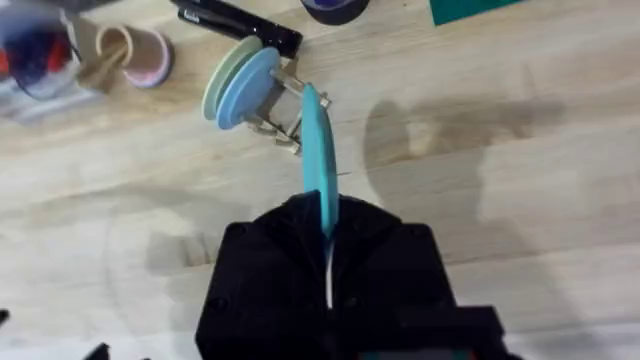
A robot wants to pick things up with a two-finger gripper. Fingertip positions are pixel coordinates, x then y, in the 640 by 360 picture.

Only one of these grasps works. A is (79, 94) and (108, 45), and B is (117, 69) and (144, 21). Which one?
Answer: A

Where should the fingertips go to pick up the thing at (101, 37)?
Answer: [[89, 46], [117, 94]]

